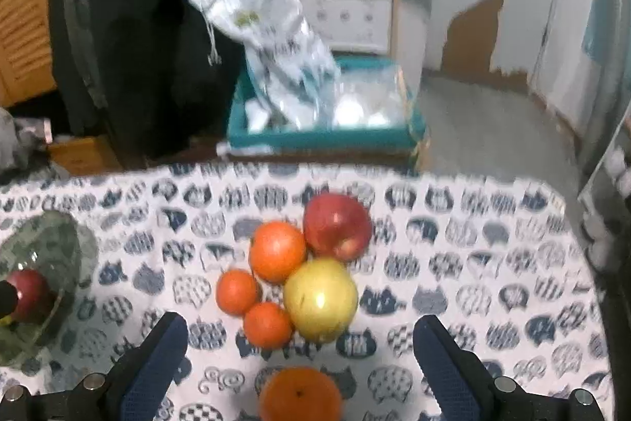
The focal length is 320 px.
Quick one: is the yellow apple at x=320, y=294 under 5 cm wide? no
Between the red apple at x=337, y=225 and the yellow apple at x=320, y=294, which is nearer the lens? yellow apple
